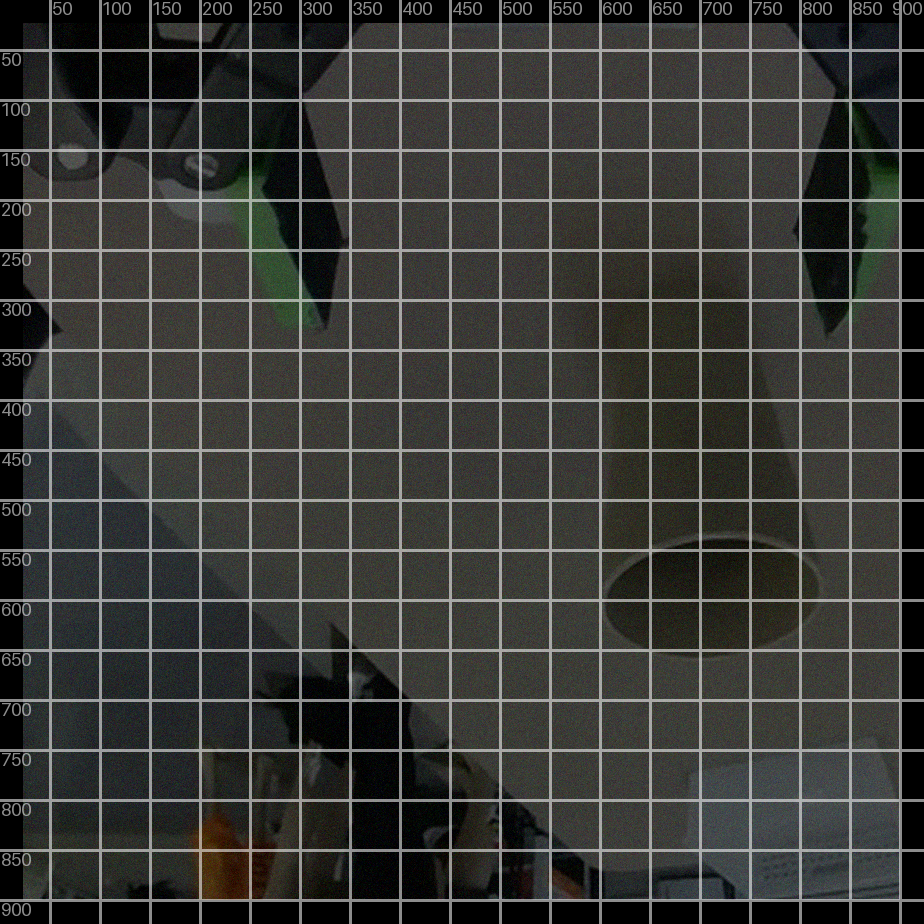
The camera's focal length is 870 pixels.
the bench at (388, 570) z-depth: 57.6 centimetres
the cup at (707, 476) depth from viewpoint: 30.8 centimetres
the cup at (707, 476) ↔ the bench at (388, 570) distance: 32.1 centimetres
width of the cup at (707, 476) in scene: 7.2 centimetres
